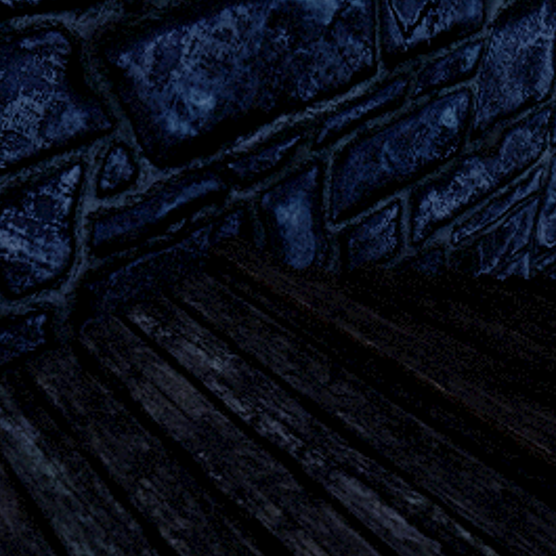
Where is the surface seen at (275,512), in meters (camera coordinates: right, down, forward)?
(-0.01, 0.58, 1.71)

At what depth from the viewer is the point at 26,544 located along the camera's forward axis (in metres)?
1.71

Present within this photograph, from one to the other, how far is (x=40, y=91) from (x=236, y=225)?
1039 mm

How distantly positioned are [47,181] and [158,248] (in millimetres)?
557

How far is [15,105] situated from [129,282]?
83cm

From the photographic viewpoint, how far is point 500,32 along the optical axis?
143 inches

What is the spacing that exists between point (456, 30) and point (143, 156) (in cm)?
186

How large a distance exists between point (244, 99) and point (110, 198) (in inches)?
26.7

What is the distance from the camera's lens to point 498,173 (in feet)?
13.7

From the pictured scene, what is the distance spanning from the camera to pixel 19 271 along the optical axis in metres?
2.32

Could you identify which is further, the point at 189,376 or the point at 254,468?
the point at 189,376

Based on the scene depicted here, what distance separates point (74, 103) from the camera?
2.21 meters

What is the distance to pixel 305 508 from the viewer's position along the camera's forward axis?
1.71m

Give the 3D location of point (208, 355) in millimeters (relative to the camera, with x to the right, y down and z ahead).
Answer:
(-228, 245, 2205)

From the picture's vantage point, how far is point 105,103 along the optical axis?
2283mm

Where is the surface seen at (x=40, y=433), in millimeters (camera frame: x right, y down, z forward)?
(-700, 450, 2006)

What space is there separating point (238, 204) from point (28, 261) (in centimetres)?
91

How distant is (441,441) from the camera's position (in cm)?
184

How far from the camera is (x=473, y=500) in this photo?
1686mm
